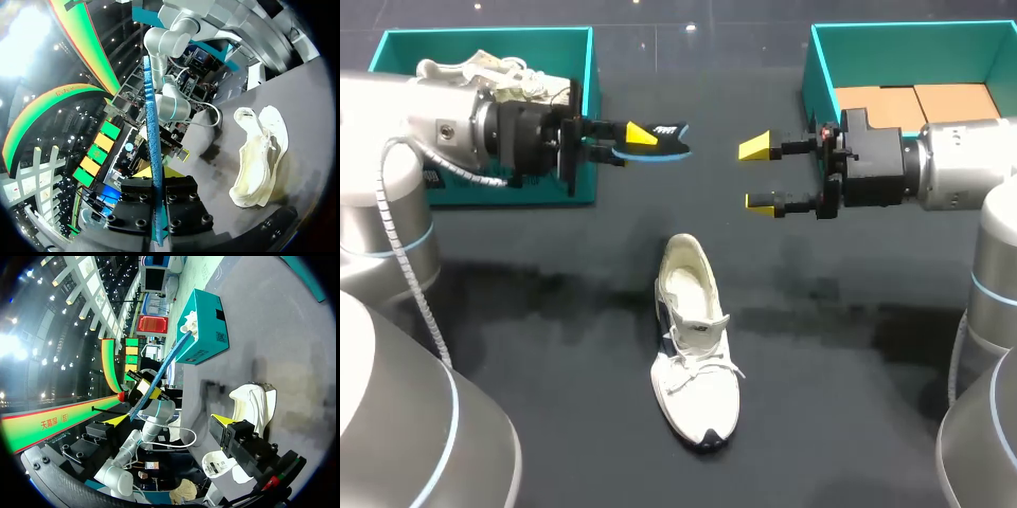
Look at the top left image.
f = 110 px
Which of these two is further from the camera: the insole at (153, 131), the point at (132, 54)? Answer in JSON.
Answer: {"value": "point at (132, 54)"}
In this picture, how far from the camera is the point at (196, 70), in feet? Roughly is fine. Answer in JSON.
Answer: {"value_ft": 14}
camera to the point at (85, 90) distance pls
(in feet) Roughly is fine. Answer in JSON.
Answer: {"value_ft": 13}
